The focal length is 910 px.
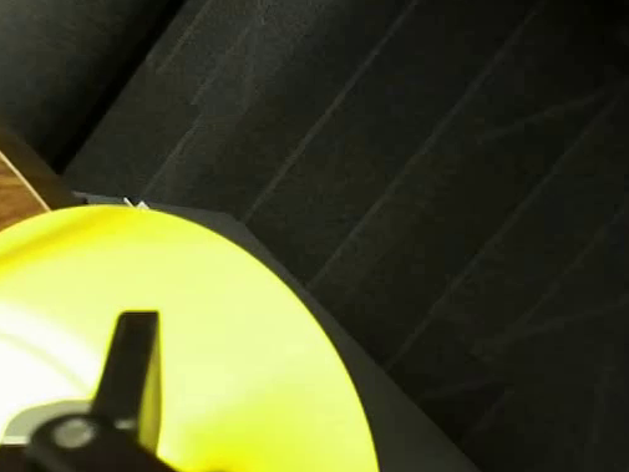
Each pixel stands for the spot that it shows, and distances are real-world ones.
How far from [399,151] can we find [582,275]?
0.983 ft

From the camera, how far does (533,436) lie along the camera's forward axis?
125.0 centimetres

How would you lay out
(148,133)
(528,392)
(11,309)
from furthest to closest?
(148,133)
(528,392)
(11,309)

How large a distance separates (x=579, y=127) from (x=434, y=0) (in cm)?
27.0

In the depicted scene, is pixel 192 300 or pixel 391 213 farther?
pixel 391 213

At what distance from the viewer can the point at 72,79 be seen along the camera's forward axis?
1.240 m

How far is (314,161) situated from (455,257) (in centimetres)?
25.0

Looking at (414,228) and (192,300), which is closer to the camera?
(192,300)

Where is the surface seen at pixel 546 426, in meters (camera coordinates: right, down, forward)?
(0.305, 0.254, 1.246)

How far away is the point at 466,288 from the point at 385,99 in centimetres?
29.3

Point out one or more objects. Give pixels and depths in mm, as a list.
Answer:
- bowl (250, 333): 236 mm

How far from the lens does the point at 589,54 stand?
123.7cm

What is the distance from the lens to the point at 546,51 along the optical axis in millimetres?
1256

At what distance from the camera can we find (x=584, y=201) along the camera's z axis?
1.233 metres

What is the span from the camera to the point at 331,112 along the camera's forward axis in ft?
4.440

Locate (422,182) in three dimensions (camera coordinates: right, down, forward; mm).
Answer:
(150, -75, 1306)

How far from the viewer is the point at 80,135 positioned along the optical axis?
141.8 centimetres

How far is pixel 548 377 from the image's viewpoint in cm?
124.5
